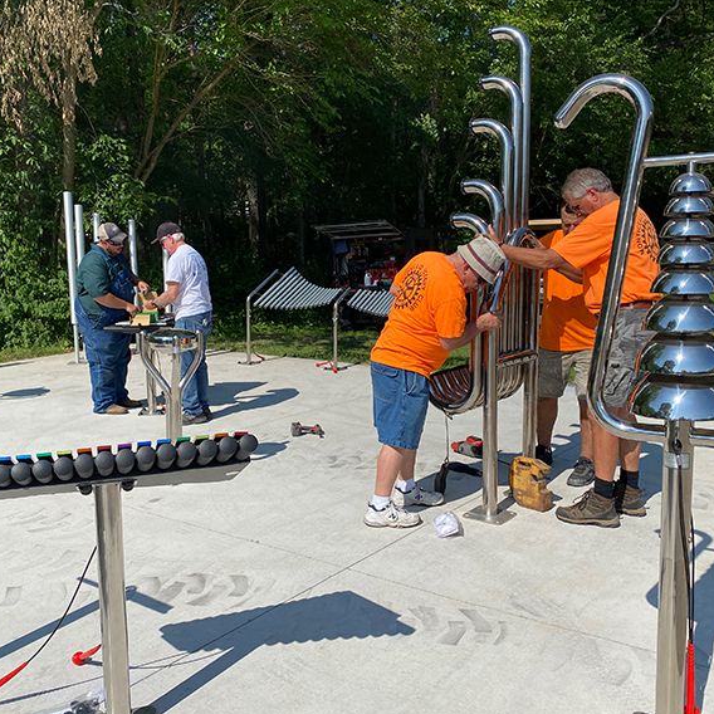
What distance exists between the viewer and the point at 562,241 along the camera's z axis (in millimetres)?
4385

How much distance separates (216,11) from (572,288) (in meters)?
8.57

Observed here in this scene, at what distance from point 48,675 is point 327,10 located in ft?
32.0

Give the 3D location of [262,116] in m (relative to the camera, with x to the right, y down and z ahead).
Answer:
(-1.57, -3.99, 13.99)

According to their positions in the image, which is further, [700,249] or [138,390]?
[138,390]

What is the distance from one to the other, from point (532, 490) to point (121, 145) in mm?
9268

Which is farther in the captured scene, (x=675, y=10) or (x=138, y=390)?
(x=675, y=10)

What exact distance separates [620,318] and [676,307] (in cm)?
223

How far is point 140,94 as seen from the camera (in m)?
13.9

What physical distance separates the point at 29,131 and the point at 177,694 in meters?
10.3

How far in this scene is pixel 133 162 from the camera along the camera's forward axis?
12.7 m

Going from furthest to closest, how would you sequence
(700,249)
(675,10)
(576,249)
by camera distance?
(675,10) → (576,249) → (700,249)

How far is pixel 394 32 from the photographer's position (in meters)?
12.9

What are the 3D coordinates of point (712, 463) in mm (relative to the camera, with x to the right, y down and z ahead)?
(2360, 706, 5609)

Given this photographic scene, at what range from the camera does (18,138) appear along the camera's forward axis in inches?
445

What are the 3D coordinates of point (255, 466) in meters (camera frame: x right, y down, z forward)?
(-0.67, 0.73, 5.62)

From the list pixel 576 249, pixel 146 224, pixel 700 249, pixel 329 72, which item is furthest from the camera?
pixel 146 224

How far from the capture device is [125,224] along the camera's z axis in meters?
12.0

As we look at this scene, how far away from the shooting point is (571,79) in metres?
18.3

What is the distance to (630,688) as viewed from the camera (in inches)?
114

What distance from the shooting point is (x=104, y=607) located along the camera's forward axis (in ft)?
8.26

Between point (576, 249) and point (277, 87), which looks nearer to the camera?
point (576, 249)

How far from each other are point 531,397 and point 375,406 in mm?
1100
